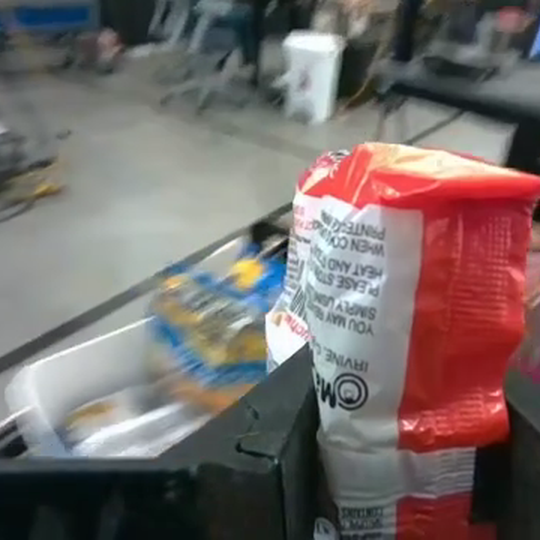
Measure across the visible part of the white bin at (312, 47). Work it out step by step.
True size ≈ 43.3 cm
Edge pixels: (285, 78), (338, 78)
Apparent size = 338 − 285 = 53 px
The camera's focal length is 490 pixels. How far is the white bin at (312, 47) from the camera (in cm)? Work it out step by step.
Depth = focal length × true size / apparent size = 490 × 43.3 / 53 = 400.3 cm
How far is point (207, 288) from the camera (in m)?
0.340
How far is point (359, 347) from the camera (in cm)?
7.0
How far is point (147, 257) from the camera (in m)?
2.102
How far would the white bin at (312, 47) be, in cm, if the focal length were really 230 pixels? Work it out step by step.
Depth = focal length × true size / apparent size = 230 × 43.3 / 53 = 187.9 cm
